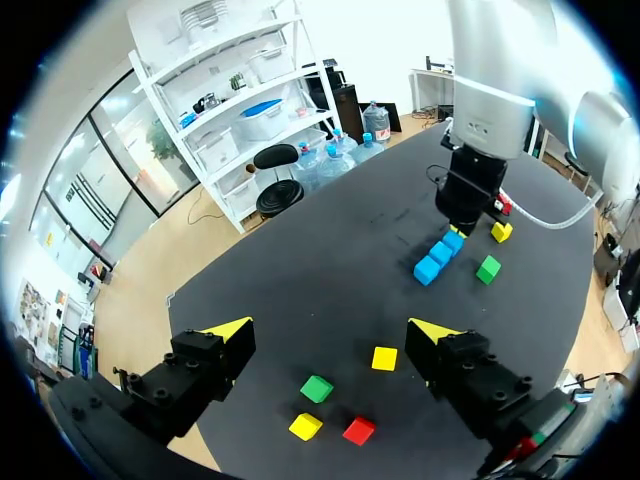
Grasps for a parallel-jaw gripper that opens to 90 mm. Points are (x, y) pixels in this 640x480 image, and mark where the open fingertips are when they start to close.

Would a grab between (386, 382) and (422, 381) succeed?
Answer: No

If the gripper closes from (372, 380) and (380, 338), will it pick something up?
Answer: Yes

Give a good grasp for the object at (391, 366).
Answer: [[367, 358], [402, 362]]

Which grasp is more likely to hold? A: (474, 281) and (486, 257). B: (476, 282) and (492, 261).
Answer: B

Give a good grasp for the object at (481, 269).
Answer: [[473, 267], [499, 274]]

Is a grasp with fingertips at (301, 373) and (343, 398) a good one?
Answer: Yes

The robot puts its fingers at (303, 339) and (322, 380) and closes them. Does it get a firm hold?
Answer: No

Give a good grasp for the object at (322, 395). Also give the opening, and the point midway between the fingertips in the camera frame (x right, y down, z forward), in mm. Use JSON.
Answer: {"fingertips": [[305, 378], [334, 399]], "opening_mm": 53, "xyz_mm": [-14, 205, 248]}

